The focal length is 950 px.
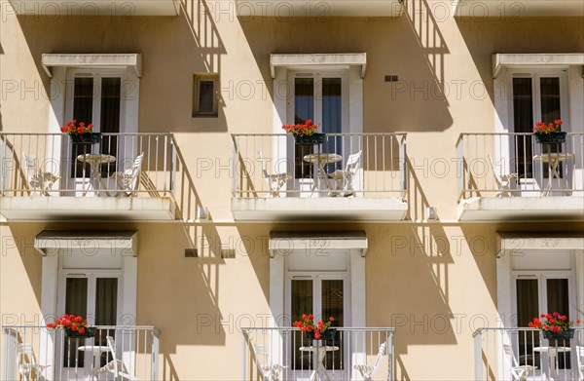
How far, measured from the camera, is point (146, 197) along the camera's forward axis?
50.4 feet

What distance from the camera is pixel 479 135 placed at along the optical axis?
50.8 ft

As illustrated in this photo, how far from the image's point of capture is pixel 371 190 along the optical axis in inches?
599

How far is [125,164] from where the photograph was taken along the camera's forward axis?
610 inches

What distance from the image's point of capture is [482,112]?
1560 centimetres

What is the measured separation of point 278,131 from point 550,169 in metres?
4.33

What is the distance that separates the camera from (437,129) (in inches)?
613

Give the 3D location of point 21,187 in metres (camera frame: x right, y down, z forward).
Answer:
(-4.38, -0.05, 15.43)

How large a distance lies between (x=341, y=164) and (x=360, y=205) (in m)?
1.31

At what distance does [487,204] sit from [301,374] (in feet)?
12.8

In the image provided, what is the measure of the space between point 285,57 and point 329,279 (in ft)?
11.9

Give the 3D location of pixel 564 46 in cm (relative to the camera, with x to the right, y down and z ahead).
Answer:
(450, -238, 1574)

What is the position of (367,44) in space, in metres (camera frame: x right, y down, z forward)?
(1.26, -2.43, 15.84)

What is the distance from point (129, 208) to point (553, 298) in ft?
22.3

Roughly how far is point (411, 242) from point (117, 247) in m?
4.64

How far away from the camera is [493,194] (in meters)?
15.3

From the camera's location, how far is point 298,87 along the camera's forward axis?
15938 mm

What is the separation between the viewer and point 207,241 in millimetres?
15266
